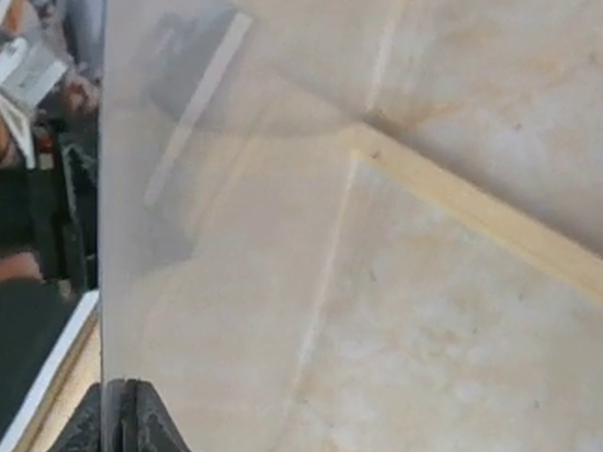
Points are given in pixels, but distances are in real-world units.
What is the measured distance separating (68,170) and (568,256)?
0.903 feet

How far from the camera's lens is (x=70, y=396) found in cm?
59.5

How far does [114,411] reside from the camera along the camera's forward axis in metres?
0.120

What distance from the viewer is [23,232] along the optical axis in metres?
0.480

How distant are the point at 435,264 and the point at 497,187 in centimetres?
5.1

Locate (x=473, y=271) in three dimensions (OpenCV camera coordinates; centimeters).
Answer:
(8.9, 2.5, 45.5)

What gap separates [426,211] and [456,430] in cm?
12.1

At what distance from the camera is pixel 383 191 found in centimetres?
49.3

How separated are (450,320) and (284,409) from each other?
115mm

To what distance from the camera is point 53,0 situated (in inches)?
27.25

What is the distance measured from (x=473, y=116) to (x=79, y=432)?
395mm

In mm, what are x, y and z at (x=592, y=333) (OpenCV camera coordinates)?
(137, 53, 419)

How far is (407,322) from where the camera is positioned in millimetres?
468

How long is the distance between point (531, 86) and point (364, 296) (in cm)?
14.2

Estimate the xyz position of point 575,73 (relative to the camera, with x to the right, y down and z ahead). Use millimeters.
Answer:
(136, -76, 450)

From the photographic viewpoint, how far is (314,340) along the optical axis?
0.495 meters

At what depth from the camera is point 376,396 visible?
0.467 m

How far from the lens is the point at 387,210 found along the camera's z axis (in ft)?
1.607
